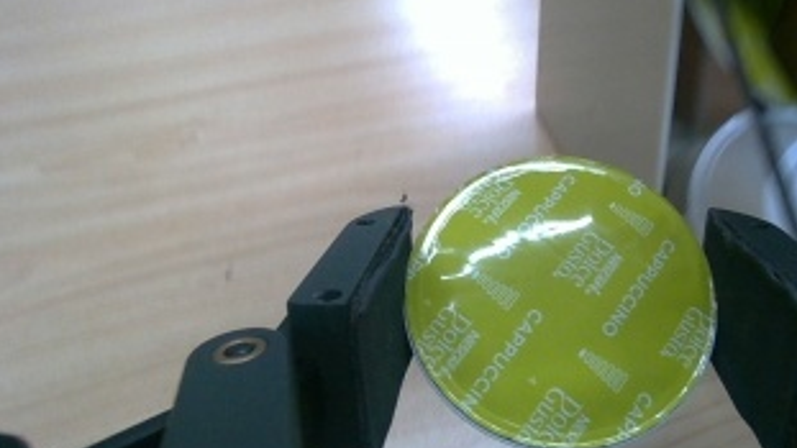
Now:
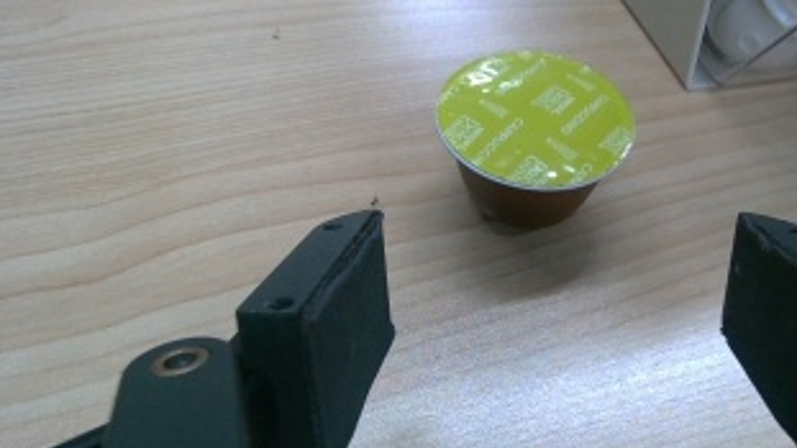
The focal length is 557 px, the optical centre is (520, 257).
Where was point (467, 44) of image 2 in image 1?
hidden
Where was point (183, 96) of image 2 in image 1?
[132, 360]
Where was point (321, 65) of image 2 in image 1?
[270, 308]
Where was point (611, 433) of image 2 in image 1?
out of view
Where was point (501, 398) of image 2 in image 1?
out of view
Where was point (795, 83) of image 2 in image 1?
hidden
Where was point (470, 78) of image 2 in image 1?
hidden
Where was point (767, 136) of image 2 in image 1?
hidden
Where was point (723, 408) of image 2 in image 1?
out of view
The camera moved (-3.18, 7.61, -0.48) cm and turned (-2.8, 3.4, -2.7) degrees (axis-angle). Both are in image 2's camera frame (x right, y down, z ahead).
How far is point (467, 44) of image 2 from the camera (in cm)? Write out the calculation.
In image 1: hidden, so can't triangulate
Estimated depth ~ 22.1 cm
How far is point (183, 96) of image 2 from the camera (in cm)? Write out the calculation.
In image 1: (132, 360)
Lens distortion: small
Without the rotation = (132, 360) rotated by (2.8, -3.4, 2.7) degrees = (80, 316)
Disparity in y = 316 - 96 = 220 px
Pixels from centre = 316 - 257 = 59 px
Depth = (focal length * move down - pixels from centre * move ahead) / disparity = (557 * 7.61 - 59 * (-0.48)) / 220 = (4238.77 - (-28.32)) / 220 = 4267.09 / 220 = 19.4 cm
